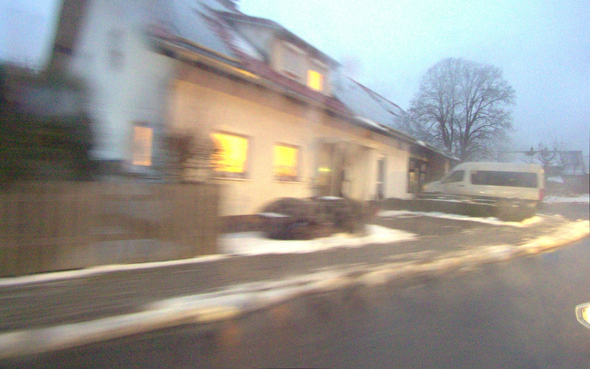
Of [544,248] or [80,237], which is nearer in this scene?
[80,237]

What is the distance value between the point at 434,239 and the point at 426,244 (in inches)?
29.8

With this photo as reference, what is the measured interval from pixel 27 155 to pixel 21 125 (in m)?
0.40

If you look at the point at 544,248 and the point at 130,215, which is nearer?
the point at 130,215

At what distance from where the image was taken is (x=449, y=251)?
261 inches

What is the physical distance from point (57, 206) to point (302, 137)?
24.0 ft

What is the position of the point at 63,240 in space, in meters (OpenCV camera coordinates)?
(-3.27, 0.71, 4.23)

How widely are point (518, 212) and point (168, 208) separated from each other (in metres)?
12.0

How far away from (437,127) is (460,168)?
94.6ft

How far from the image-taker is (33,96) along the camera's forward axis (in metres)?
4.29

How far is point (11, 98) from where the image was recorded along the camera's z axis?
13.2 feet

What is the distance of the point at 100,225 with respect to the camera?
446cm

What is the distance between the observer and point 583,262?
6241 mm

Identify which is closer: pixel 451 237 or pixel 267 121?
pixel 451 237

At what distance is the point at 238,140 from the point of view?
8.44 m

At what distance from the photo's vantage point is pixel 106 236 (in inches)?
176

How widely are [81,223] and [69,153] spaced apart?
1.22 meters

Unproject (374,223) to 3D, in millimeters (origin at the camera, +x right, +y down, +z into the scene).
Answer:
(2327, 1055, 9146)

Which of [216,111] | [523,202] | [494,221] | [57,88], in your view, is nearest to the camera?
[57,88]

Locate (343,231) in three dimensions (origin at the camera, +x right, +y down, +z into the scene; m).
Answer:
(1.13, 1.07, 7.48)

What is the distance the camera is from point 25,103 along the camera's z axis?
13.7 ft

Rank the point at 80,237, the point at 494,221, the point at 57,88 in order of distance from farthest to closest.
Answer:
the point at 494,221 → the point at 57,88 → the point at 80,237

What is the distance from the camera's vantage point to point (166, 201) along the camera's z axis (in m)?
4.98
